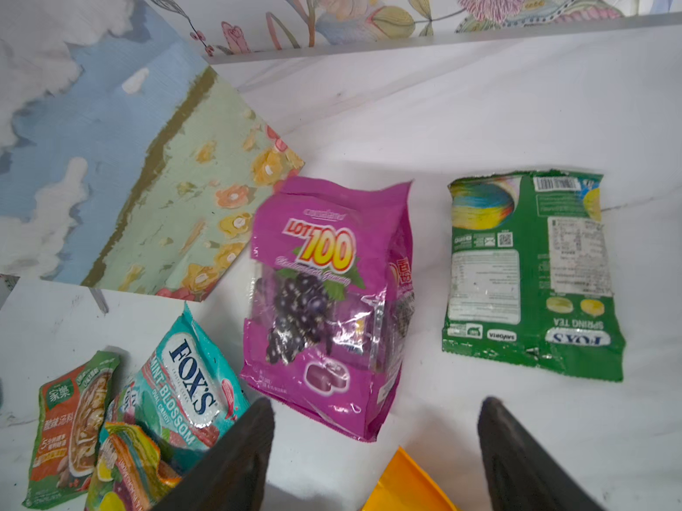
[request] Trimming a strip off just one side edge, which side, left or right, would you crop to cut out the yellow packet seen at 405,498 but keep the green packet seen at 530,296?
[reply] Left
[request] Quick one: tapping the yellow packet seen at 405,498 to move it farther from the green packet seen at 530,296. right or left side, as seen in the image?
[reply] Right
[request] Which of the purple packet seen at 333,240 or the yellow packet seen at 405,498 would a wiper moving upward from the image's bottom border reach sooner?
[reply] The yellow packet
